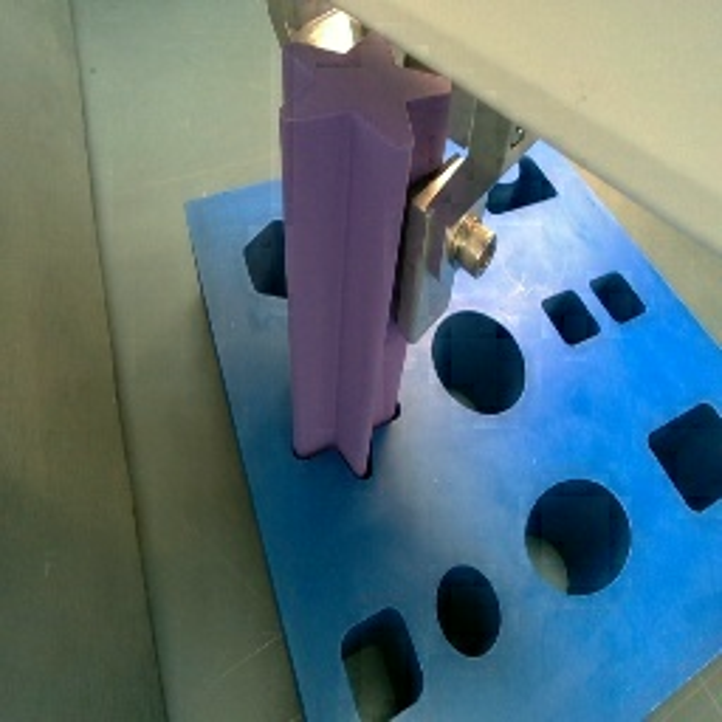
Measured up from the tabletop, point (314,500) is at 5.0 cm.
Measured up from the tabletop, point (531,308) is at 5.3 cm.
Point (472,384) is 2.0 cm above the tabletop.
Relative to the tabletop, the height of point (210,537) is 0.0 cm.
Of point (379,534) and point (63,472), point (63,472) is lower.
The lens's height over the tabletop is 20.5 cm.
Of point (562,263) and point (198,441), point (562,263) is higher.
